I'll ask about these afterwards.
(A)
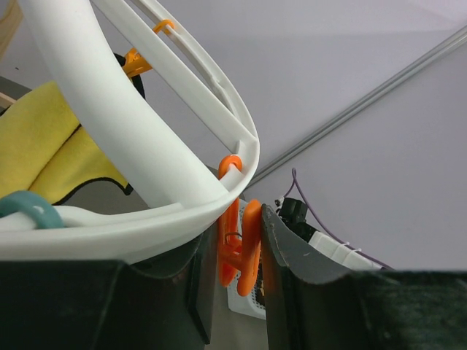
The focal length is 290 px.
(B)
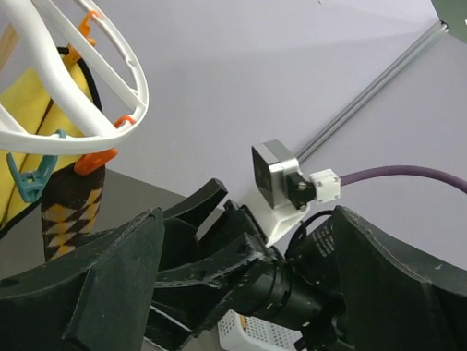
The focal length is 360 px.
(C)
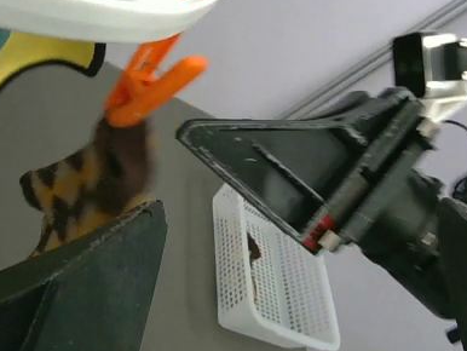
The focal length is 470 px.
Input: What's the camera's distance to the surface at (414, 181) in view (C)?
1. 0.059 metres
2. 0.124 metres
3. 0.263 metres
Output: 3.
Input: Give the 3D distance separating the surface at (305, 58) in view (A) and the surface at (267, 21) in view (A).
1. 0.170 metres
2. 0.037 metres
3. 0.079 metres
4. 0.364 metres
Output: 1.
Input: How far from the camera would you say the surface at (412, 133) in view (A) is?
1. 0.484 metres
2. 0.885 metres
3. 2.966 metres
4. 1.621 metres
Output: 2.
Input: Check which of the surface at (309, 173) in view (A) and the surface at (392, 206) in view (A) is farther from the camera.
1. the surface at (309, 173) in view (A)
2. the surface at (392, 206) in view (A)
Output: 1.
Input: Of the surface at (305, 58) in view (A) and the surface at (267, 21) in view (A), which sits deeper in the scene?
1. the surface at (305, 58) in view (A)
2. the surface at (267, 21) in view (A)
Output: 1.
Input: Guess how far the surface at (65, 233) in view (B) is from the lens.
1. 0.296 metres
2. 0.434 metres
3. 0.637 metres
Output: 2.
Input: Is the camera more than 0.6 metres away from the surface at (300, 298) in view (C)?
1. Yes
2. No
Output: 1.
